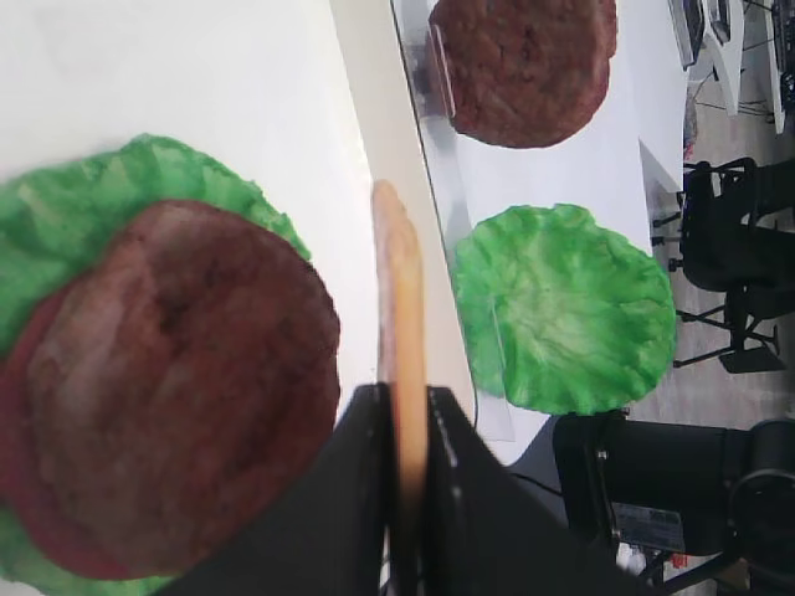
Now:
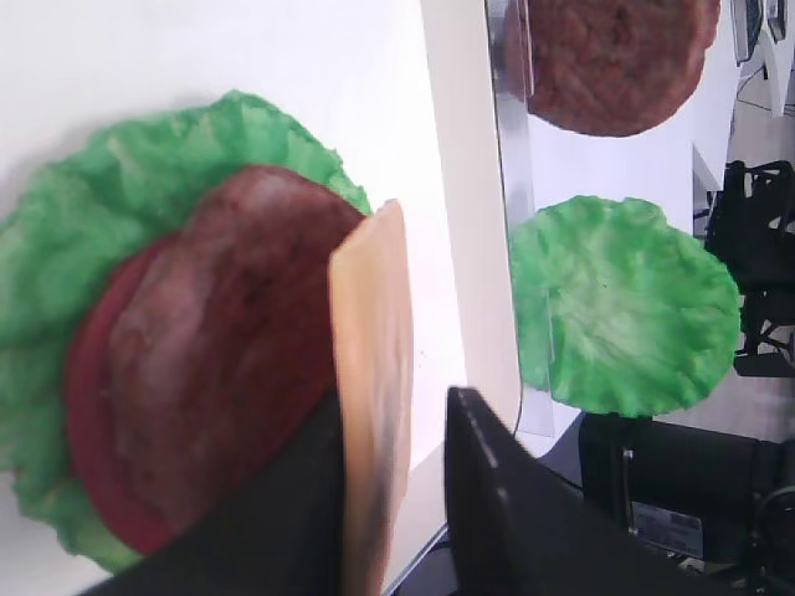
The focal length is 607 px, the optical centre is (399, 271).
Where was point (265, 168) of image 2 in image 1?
[173, 201]
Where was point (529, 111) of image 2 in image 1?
[457, 130]
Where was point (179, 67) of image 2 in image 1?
[96, 116]
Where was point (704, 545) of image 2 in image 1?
[686, 539]
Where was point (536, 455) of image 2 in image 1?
[504, 462]
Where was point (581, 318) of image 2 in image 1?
[530, 323]
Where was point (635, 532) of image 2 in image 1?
[618, 533]
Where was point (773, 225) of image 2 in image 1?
[744, 221]
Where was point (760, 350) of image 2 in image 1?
[747, 346]
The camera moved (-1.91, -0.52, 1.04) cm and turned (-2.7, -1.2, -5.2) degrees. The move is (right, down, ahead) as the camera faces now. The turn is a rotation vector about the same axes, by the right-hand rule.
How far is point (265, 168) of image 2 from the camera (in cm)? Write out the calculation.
In image 1: (173, 201)
Lens distortion: small
With the camera's turn undone = (173, 201) rotated by (2.7, 1.2, 5.2) degrees = (194, 153)
Parallax in x = 194 - 265 = -71 px
Pixels from centre = 194 - 399 = -205 px
Depth = (focal length * move right - pixels from centre * move ahead) / parallax = (607 * (-1.91) - (-205) * 1.04) / (-71) = (-1159.37 - (-213.2)) / (-71) = -946.17 / (-71) = 13.3 cm
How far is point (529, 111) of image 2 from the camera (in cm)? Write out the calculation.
In image 1: (457, 130)
Lens distortion: small
With the camera's turn undone = (457, 130) rotated by (2.7, 1.2, 5.2) degrees = (485, 106)
Parallax in x = 485 - 529 = -44 px
Pixels from centre = 485 - 399 = 86 px
Depth = (focal length * move right - pixels from centre * move ahead) / parallax = (607 * (-1.91) - 86 * 1.04) / (-44) = (-1159.37 - 89.44) / (-44) = -1248.81 / (-44) = 28.4 cm
